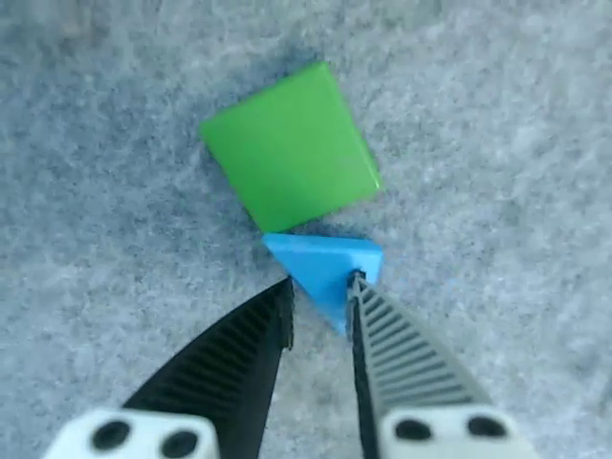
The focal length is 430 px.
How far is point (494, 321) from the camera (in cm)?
13.5
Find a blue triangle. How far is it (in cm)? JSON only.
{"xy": [325, 263], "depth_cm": 12.0}
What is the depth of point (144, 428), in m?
0.074
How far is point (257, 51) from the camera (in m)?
0.109
